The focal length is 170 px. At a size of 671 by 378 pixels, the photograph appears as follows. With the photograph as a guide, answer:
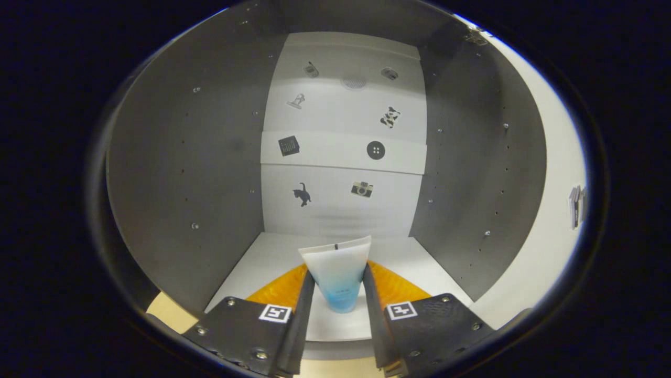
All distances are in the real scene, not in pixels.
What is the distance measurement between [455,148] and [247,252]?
1.391ft

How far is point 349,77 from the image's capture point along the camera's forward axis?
0.969 feet

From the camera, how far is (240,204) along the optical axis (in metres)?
0.25

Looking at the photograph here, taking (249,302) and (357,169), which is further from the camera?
(357,169)

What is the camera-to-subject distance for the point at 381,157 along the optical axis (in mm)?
336

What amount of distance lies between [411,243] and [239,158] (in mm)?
389

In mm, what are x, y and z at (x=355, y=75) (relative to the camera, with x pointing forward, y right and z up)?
(294, 34, 309)

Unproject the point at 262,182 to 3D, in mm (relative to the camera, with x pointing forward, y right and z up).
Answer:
(333, -161, 32)

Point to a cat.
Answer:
[302,195]

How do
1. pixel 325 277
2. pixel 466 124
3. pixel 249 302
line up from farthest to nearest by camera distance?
pixel 466 124, pixel 325 277, pixel 249 302

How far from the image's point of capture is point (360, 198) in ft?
1.17

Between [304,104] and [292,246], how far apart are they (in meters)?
0.33

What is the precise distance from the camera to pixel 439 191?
0.29m

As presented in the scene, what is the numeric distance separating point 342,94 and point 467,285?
463mm

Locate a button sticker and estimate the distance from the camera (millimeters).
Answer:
(376, 150), 332 millimeters

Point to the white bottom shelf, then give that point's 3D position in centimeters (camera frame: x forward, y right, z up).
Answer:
(272, 257), at (26.5, -11.6, -12.2)

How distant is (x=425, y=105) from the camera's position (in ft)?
1.03

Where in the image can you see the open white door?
(551, 220)

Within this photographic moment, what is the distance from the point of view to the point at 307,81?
0.955ft

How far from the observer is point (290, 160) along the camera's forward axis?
325mm

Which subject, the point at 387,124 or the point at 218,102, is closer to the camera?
the point at 218,102

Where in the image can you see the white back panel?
[341,209]
